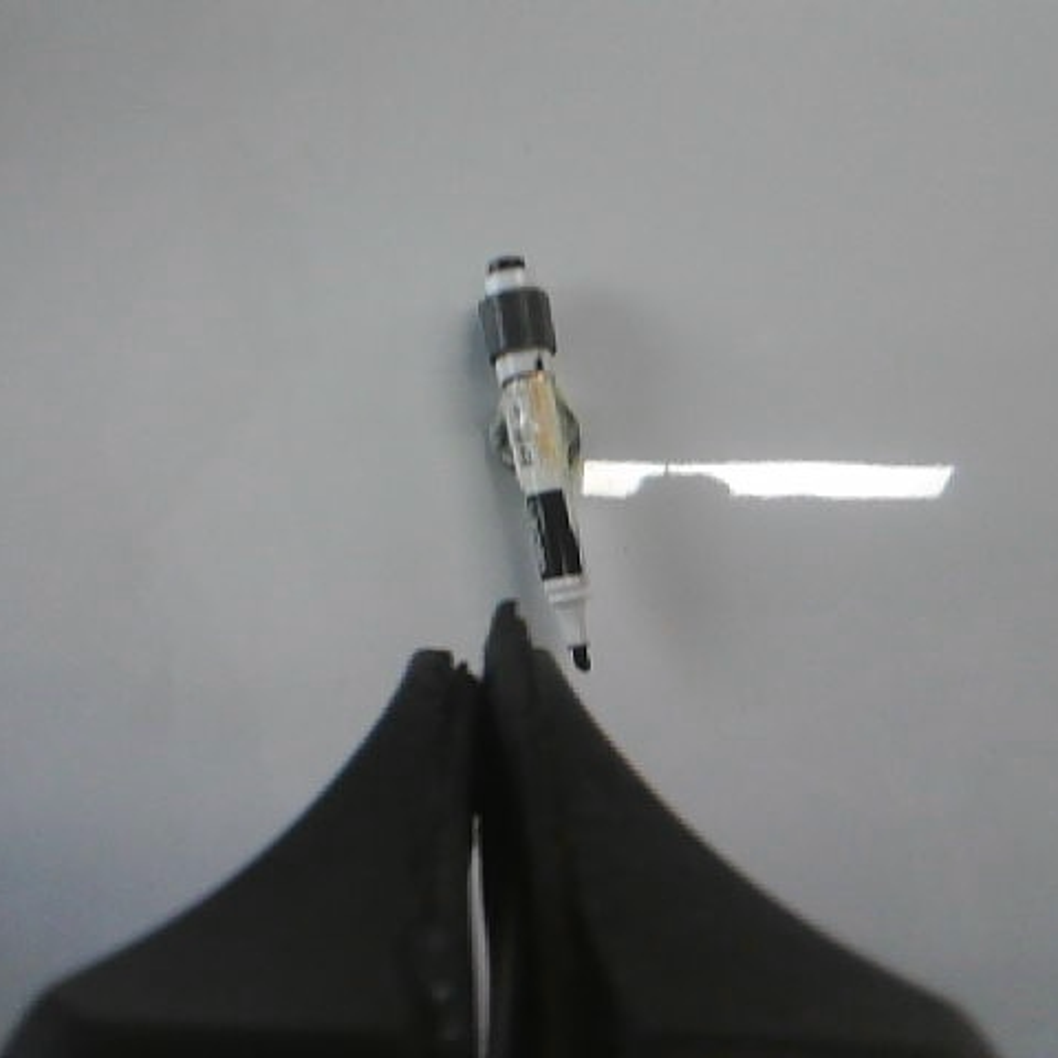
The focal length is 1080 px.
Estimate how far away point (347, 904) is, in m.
0.070
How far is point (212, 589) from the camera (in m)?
0.369
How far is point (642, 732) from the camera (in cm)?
36.3
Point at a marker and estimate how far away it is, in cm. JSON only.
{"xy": [536, 424], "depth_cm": 34.2}
